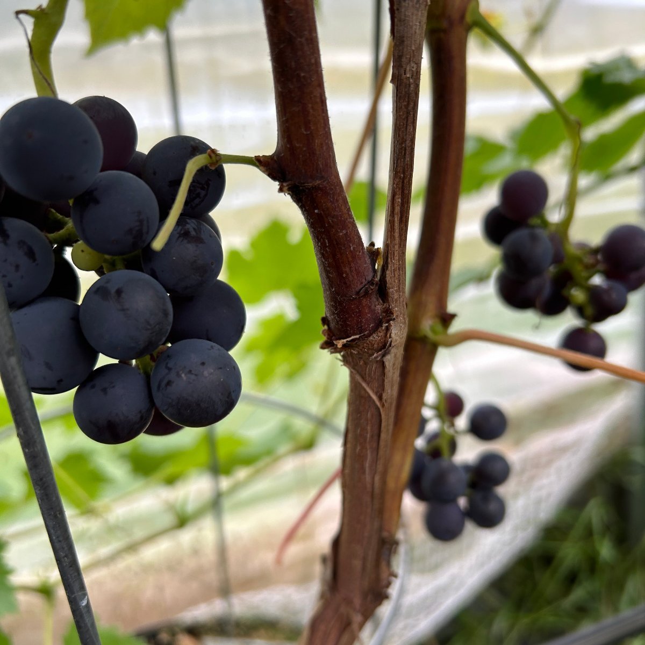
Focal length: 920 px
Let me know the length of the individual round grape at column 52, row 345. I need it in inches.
0.9

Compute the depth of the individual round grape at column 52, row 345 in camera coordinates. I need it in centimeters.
21.1

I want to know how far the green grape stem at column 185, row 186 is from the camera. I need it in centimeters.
20.1

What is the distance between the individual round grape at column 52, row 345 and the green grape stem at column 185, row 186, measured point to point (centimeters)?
4.9

